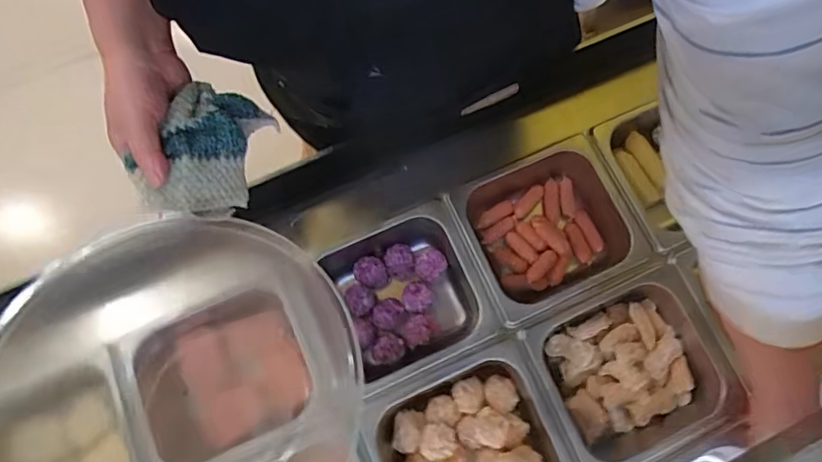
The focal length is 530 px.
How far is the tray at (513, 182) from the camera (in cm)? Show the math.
Edges: (476, 262), (620, 195)
Real span ≈ 17.8 cm
Apparent span = √((620 - 476)² + (262 - 195)²) = 159 px
Depth = focal length × real span / apparent span = 530 × 17.8 / 159 = 59.3 cm
